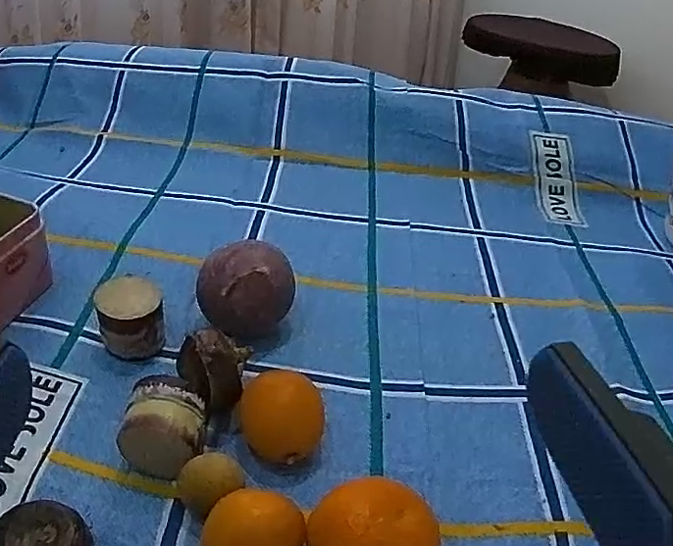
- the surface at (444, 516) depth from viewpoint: 23.1 cm.
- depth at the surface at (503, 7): 239.4 cm.
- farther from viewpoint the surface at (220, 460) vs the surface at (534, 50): The surface at (534, 50).
